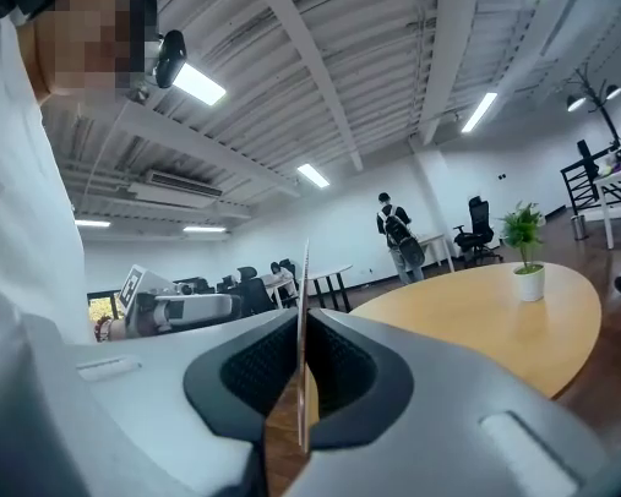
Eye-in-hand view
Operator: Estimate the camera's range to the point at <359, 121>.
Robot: 2777 millimetres
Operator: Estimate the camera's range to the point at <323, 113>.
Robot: 2364 millimetres
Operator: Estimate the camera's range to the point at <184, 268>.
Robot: 5125 millimetres
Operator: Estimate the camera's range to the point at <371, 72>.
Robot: 1704 millimetres
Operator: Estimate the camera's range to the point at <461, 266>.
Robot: 3174 millimetres
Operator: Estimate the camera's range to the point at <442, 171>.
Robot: 3457 millimetres
